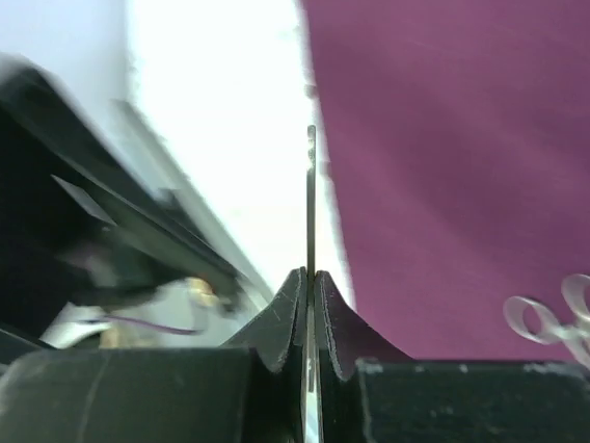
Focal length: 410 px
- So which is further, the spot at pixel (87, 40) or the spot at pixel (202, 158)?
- the spot at pixel (87, 40)
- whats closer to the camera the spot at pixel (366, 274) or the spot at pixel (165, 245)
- the spot at pixel (165, 245)
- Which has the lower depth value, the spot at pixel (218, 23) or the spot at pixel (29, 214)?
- the spot at pixel (29, 214)
